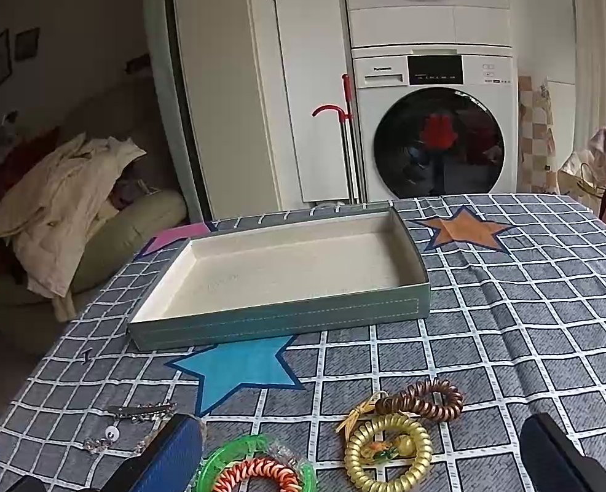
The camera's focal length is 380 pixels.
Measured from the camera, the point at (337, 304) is 31.6 centimeters away.
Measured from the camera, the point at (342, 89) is 134.6 centimeters away.
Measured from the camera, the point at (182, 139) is 124.2 centimeters away.
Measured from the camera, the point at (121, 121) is 157.4 centimeters away.
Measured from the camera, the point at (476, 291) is 34.3 centimeters away.
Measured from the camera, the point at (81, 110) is 170.4 centimeters away.
